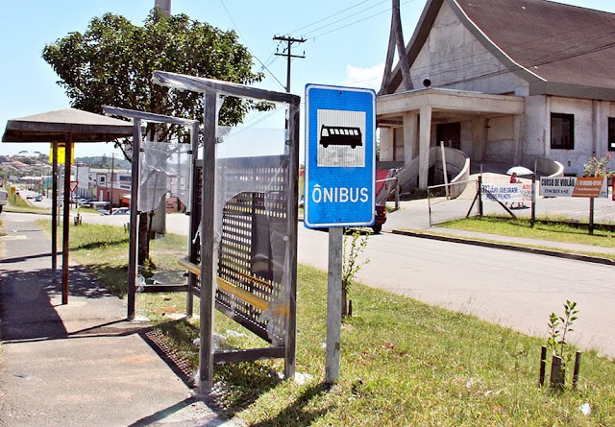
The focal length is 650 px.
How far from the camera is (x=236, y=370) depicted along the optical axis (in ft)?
17.7

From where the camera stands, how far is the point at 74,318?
24.6 ft

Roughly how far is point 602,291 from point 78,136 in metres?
8.86

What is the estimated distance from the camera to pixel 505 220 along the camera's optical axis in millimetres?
23984

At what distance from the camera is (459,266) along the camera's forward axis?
13.8 m

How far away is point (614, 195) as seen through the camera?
21.8 metres

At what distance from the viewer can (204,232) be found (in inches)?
200

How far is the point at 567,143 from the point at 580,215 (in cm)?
2145

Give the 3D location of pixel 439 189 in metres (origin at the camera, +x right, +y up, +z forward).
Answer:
(7.48, 1.36, 37.06)

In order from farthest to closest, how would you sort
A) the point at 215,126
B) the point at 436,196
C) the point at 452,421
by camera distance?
1. the point at 436,196
2. the point at 215,126
3. the point at 452,421

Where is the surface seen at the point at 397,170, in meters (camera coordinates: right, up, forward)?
(5.45, 2.63, 39.75)

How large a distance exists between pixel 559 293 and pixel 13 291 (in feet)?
27.3

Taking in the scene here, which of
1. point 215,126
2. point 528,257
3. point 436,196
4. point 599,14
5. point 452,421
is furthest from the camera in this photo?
point 599,14

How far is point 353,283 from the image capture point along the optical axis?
1066 cm

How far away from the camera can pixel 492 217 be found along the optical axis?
24.7 metres

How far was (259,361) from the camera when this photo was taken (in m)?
5.72

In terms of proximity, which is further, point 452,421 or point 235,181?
point 235,181

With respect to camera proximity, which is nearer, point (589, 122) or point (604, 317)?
point (604, 317)

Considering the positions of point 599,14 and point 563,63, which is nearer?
point 563,63

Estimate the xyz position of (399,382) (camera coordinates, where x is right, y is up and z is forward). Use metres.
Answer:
(0.69, -1.28, 4.96)

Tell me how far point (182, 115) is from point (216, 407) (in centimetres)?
817

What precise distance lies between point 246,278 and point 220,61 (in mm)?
6708

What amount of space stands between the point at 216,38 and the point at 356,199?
7884mm
